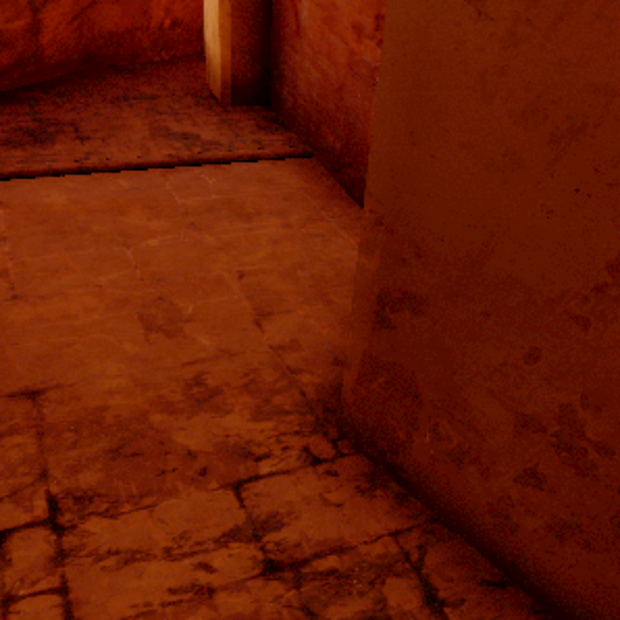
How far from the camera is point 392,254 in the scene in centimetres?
318

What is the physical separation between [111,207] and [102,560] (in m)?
4.09

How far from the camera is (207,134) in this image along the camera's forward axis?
8425 mm

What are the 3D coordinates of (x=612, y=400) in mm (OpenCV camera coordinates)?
(1137, 349, 2429)

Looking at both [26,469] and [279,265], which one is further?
[279,265]

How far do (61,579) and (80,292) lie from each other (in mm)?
2623

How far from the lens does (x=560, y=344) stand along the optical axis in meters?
2.55

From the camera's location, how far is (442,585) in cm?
308

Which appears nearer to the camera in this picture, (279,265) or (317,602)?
(317,602)

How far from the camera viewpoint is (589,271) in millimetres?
2378

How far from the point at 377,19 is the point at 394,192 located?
3584 millimetres

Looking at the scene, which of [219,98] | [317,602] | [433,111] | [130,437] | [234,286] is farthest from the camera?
[219,98]

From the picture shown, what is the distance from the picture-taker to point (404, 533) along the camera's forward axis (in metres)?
3.35

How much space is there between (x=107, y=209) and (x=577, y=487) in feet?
16.7

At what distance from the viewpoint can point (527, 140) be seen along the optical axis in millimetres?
2453

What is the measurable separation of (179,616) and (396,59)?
2.57 meters

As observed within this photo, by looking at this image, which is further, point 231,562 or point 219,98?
point 219,98

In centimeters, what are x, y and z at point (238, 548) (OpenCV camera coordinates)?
(-36, 120, 321)

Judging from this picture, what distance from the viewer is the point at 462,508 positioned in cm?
327

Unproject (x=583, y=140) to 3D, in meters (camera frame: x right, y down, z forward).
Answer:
(0.92, -0.55, 2.28)

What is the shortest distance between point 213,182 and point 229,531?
4605mm

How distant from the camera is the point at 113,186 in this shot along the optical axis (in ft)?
22.7

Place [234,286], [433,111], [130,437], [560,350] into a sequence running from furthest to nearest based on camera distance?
1. [234,286]
2. [130,437]
3. [433,111]
4. [560,350]
